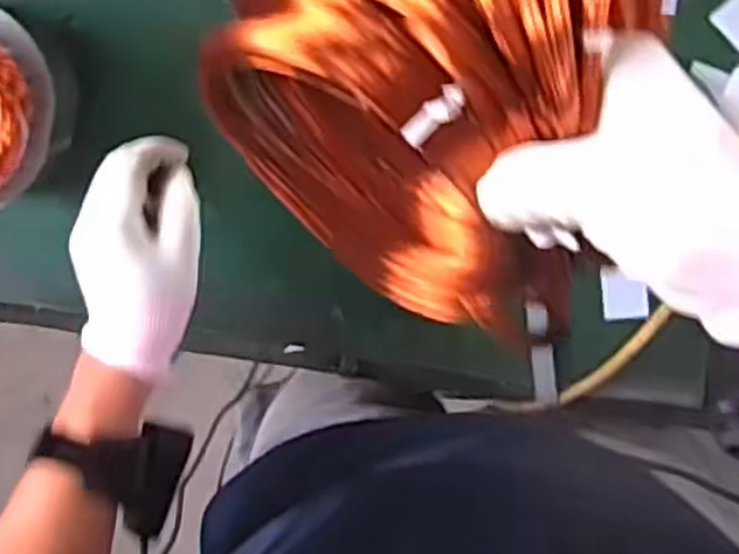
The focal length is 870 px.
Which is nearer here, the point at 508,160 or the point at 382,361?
the point at 508,160

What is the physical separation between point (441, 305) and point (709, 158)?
14.0 cm

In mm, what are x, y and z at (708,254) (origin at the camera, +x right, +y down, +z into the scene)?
(106, -9, 303)

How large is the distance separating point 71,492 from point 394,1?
33.5 centimetres

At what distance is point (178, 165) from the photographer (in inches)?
21.35

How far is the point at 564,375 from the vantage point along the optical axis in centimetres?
71.5

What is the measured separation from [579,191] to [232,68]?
0.160 metres

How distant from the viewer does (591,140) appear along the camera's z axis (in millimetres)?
313

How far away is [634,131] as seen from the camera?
31.0cm

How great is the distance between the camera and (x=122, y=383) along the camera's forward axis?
51.4 cm

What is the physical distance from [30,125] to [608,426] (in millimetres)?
522

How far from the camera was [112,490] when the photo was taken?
0.524 metres

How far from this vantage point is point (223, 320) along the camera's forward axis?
0.727m

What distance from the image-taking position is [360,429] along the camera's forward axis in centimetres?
66.4

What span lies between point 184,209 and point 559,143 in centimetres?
27.8

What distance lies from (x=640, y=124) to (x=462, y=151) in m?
0.062

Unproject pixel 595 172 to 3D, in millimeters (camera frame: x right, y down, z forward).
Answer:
(75, -37, 311)

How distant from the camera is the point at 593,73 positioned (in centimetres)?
31.0

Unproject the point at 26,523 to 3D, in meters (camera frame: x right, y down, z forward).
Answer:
(-0.188, 0.134, 0.477)

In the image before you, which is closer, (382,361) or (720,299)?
(720,299)
